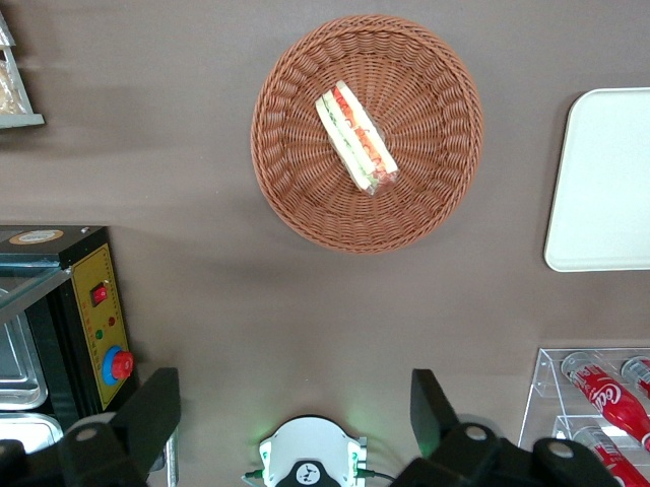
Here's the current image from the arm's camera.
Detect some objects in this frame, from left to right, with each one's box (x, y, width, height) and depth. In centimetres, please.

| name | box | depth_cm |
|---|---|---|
| brown wicker basket | [251, 15, 231, 239] | 51.8 |
| wrapped sandwich | [316, 81, 83, 115] | 46.2 |
| white rectangular tray | [545, 88, 105, 184] | 58.6 |
| red soda bottle | [561, 352, 89, 99] | 56.7 |
| red soda bottle | [573, 426, 77, 61] | 63.6 |

